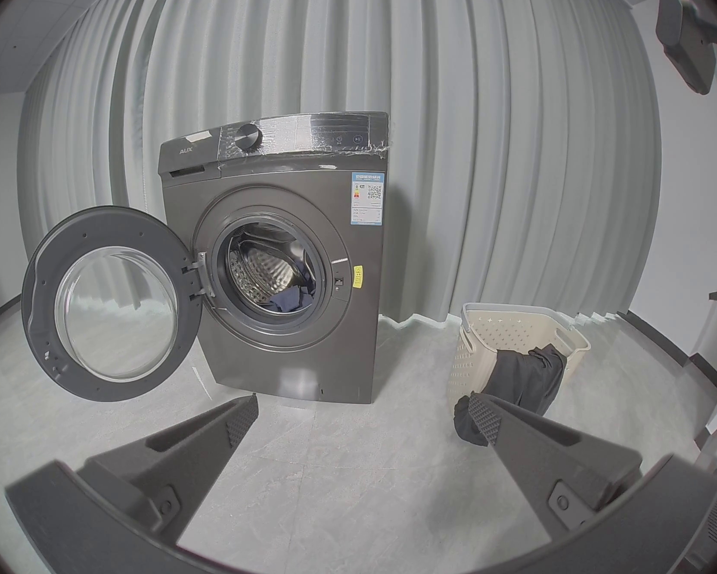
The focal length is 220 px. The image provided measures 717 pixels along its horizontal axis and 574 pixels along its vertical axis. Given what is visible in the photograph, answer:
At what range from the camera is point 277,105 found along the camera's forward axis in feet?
2.530

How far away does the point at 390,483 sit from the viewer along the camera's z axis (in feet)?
1.557

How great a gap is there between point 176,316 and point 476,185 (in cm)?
127.2

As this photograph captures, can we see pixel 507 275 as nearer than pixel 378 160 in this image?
No

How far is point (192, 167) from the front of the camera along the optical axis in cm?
42.2

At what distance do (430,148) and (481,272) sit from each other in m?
0.664

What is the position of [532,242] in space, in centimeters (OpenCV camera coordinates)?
(96.7, -24.5, 103.4)

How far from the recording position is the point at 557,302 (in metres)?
1.143

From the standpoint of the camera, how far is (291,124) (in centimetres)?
38.7

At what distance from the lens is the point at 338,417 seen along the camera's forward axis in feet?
2.220

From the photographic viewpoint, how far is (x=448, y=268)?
1078mm

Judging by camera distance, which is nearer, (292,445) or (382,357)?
(292,445)

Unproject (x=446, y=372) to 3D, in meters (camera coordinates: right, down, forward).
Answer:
(0.369, 0.359, 0.868)

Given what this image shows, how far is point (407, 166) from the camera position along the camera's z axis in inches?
35.18

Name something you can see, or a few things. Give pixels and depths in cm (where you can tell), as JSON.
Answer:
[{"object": "open door", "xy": [105, 299]}, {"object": "garment", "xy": [523, 378], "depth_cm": 43.6}]

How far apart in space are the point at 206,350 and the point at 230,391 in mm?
191

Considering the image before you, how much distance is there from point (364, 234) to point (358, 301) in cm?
16.4

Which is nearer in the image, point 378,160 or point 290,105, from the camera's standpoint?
point 378,160
